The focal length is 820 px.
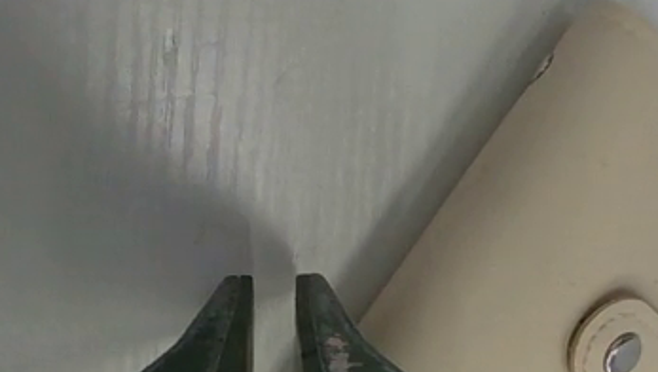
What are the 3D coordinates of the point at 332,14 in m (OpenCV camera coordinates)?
(0.000, -0.030, 0.143)

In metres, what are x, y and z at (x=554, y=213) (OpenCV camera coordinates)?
(0.042, 0.005, 0.156)

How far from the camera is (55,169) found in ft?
0.424

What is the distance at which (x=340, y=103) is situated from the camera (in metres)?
0.148

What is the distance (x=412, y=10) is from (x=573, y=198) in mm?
46

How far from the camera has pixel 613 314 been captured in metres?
0.166

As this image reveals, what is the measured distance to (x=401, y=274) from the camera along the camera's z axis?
0.520 ft

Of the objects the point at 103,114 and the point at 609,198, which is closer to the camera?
the point at 103,114

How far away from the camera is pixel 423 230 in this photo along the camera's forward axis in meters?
0.165

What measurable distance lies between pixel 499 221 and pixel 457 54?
0.106 ft

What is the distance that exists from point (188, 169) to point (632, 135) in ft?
0.275

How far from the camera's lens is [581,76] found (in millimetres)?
152

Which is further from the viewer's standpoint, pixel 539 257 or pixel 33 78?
pixel 539 257

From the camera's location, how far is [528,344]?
161 millimetres

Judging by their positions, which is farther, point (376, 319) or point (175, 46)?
point (376, 319)

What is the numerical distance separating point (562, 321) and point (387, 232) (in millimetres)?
39

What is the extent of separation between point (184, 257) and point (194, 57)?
0.035 m

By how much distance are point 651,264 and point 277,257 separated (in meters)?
0.077

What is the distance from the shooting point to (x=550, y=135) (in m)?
0.152

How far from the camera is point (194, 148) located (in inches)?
5.46

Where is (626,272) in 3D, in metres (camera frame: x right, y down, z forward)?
(0.059, 0.017, 0.167)
